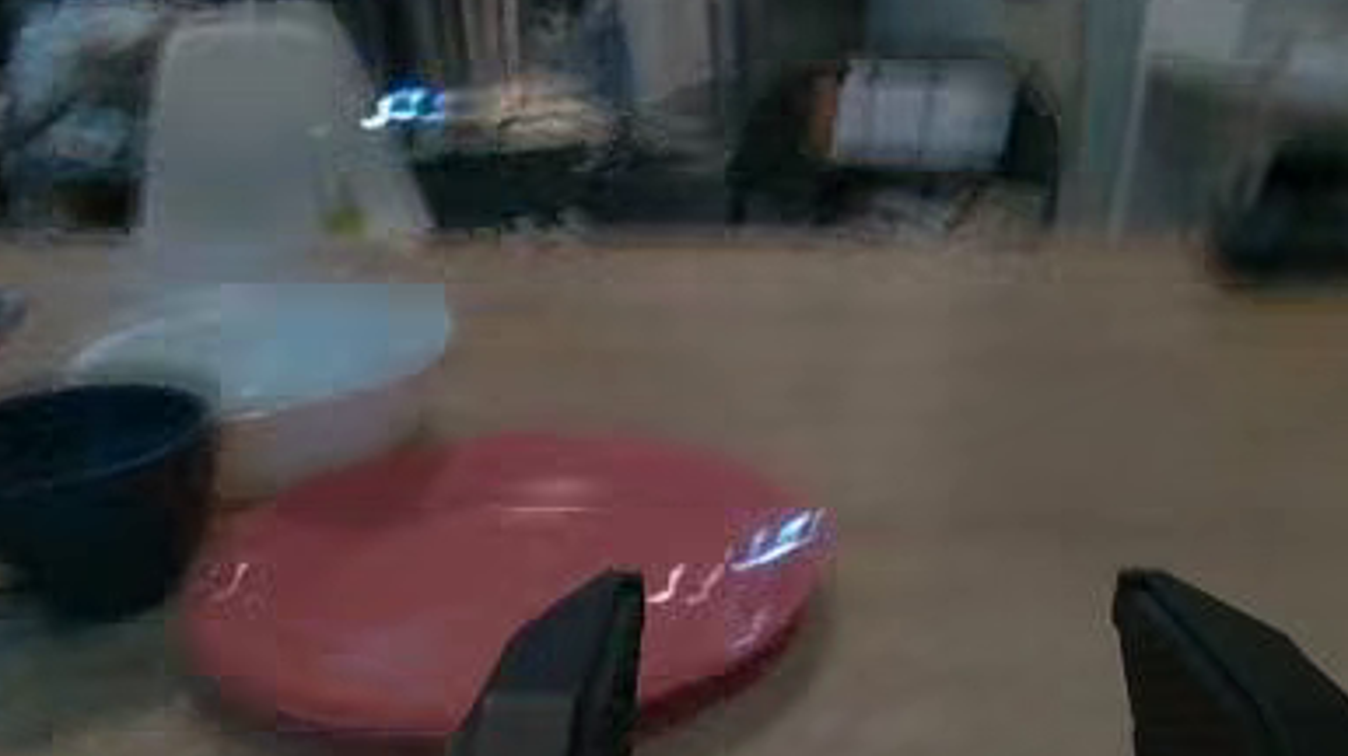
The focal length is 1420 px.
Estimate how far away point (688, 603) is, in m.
0.439
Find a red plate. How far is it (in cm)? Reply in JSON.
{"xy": [386, 537], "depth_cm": 49.4}
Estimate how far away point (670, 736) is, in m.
0.384
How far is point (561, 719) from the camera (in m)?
0.083
